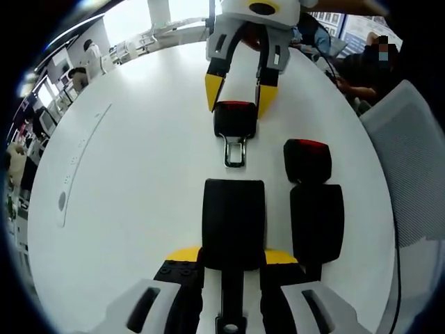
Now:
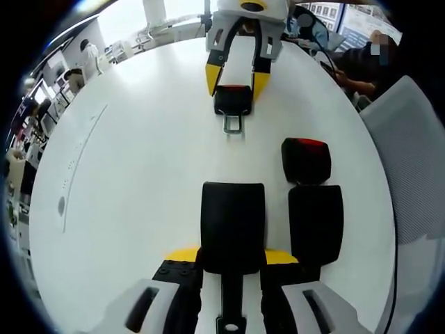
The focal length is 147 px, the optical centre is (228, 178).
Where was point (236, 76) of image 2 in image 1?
[238, 80]
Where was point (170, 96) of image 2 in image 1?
[173, 98]
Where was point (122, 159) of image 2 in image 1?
[125, 159]
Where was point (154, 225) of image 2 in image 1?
[154, 224]
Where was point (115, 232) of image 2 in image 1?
[116, 230]
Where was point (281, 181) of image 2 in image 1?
[282, 181]
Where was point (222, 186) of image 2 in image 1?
[224, 184]
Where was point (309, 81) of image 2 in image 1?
[309, 85]
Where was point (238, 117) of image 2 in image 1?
moved
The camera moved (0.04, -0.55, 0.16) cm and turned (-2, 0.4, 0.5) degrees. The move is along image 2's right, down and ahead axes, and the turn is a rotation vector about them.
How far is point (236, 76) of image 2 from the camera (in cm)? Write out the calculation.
In image 1: (238, 80)
Lens distortion: too large to triangulate
Depth ≈ 22.7 cm
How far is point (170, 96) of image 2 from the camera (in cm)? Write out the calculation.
In image 1: (173, 98)
Lens distortion: too large to triangulate
Depth ≈ 20.9 cm
